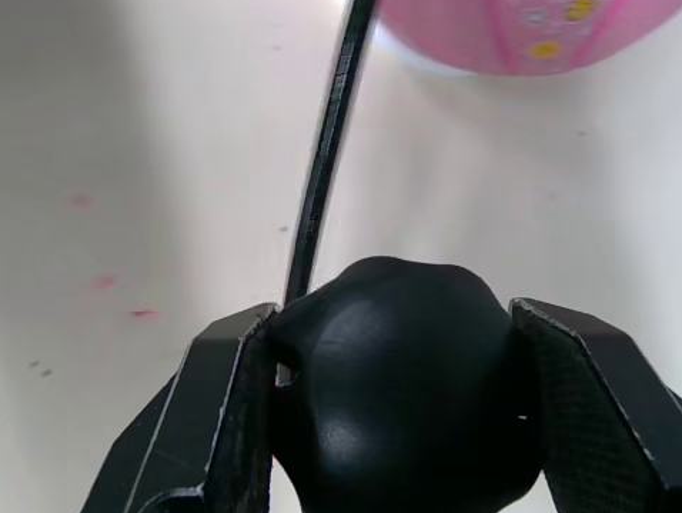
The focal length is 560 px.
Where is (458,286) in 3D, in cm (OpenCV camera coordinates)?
(1.9, 0.5, 9.1)

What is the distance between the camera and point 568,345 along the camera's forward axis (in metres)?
0.074

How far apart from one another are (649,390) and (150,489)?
2.25 inches

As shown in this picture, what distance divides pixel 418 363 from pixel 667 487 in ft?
0.114

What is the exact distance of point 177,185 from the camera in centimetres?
24.8

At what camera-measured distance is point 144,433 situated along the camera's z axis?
62mm

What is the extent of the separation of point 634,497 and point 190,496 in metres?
0.048

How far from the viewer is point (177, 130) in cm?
25.0

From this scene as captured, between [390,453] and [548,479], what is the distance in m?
0.026

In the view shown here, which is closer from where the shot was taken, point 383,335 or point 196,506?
point 196,506

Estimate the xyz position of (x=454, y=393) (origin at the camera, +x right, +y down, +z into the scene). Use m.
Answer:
(0.016, 0.020, 0.079)

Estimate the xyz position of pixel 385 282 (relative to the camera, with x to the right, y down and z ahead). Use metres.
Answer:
(0.007, 0.004, 0.089)

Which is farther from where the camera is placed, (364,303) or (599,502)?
(364,303)

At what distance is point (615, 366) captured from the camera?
0.220ft

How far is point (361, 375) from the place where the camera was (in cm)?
7.9

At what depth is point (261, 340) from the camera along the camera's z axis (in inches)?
3.34

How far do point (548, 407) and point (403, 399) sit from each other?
2.2 centimetres

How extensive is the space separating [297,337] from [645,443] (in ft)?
0.159

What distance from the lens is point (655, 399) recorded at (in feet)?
0.206

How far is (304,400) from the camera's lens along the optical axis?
0.080 m
